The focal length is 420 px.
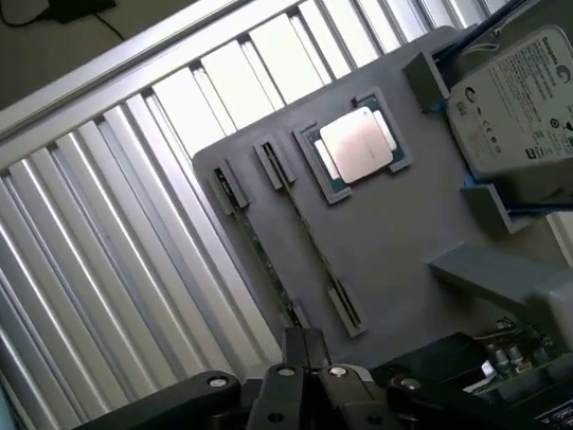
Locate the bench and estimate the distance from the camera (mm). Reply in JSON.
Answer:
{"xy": [90, 250], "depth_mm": 301}

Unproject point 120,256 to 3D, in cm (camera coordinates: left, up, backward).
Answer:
(12.3, -3.1, -30.3)

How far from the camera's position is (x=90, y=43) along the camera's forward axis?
1.113 m

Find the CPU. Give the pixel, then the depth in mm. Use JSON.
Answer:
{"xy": [356, 146], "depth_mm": 282}

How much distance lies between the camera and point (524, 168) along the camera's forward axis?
0.783ft

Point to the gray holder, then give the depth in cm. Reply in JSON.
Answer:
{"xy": [417, 229], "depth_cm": 30.0}

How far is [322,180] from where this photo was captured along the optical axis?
28.4 centimetres

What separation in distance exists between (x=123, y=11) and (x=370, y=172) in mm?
1103

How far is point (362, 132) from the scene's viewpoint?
0.282 m

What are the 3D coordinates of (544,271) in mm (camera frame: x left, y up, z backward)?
(-117, -26, -191)

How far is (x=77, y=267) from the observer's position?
301 mm

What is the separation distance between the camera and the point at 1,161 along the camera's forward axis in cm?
29.6

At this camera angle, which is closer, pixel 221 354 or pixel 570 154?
pixel 570 154

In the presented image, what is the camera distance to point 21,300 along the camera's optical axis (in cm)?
30.0

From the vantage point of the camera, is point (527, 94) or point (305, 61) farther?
point (305, 61)

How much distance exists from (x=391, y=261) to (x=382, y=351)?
0.214 feet

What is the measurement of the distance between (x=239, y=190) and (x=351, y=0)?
16.2 cm

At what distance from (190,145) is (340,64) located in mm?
123

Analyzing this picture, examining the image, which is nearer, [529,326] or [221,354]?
[529,326]

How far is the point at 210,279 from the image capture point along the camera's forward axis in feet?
0.997

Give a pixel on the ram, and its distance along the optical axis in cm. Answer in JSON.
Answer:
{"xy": [310, 236], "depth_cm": 29.3}
